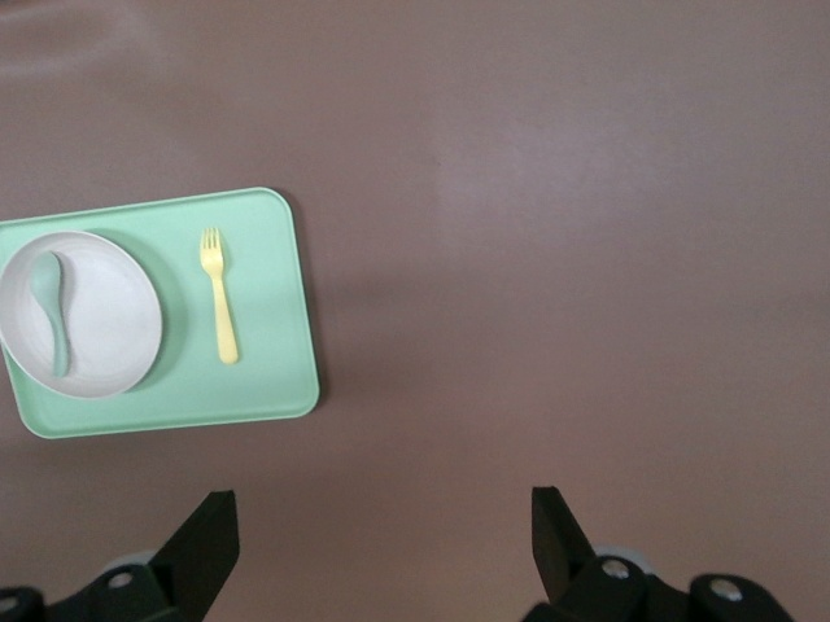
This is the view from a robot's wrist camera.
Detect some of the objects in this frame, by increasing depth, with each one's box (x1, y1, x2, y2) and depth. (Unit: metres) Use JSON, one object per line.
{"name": "green spoon", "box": [30, 251, 69, 377], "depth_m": 0.563}
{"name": "yellow fork", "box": [200, 228, 239, 364], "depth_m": 0.565}
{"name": "white plate", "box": [0, 231, 162, 399], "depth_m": 0.584}
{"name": "mint green tray", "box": [0, 188, 319, 438], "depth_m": 0.588}

